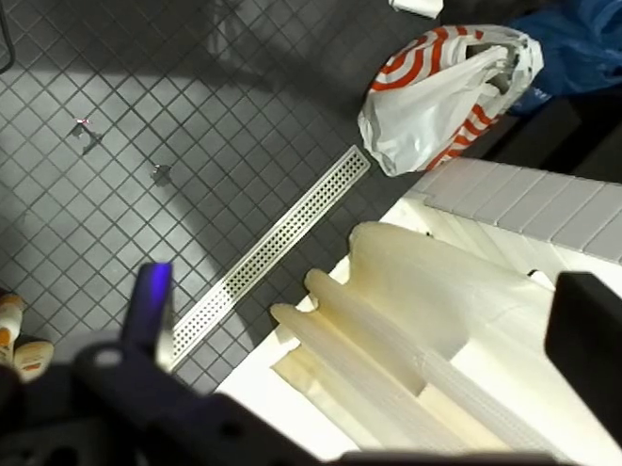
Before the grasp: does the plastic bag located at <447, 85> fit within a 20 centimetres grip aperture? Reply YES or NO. NO
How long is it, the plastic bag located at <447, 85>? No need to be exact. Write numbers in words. thirty-eight centimetres
